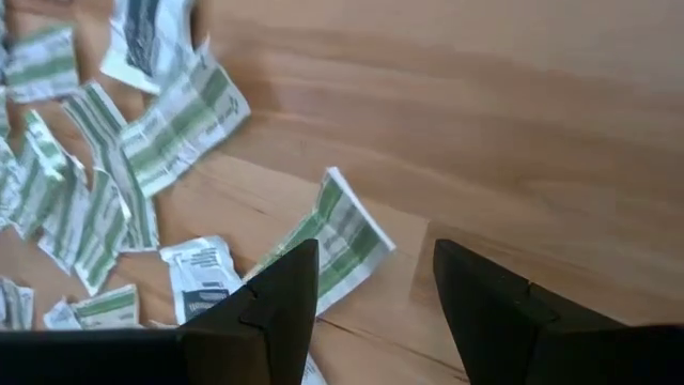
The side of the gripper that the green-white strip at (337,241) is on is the left.
